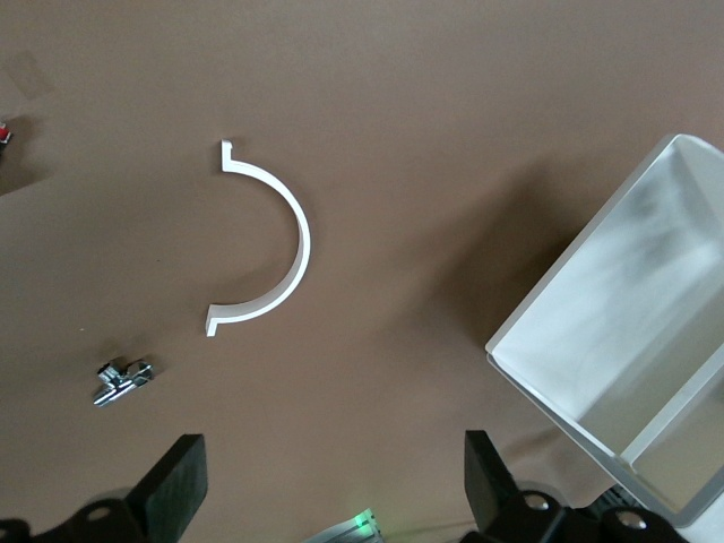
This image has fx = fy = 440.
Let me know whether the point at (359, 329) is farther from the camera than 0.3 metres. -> yes
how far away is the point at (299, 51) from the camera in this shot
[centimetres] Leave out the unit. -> 39.3
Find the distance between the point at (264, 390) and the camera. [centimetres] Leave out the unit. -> 51.5
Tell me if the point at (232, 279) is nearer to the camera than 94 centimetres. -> yes
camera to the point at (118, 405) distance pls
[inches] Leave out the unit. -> 18.3
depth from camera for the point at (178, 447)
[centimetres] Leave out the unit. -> 13.8
